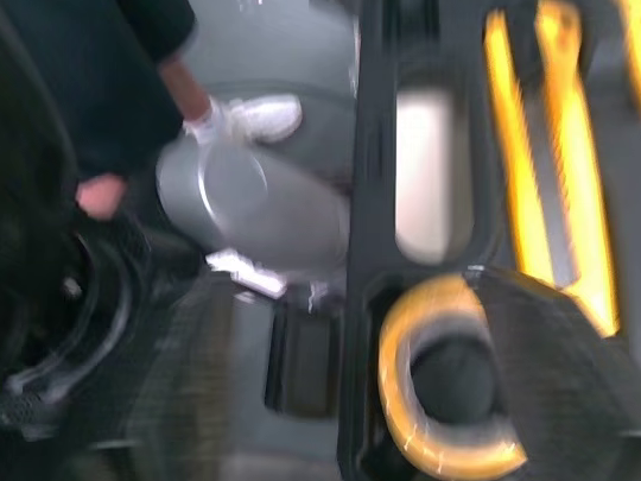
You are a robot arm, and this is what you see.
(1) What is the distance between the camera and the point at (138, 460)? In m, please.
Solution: 0.059m
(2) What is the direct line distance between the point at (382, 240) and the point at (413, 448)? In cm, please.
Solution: 6.6cm
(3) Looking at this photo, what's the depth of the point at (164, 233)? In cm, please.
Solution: 32.9cm
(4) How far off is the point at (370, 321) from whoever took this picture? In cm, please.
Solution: 15.2cm
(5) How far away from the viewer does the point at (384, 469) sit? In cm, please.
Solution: 14.0cm
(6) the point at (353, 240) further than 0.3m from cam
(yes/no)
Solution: no
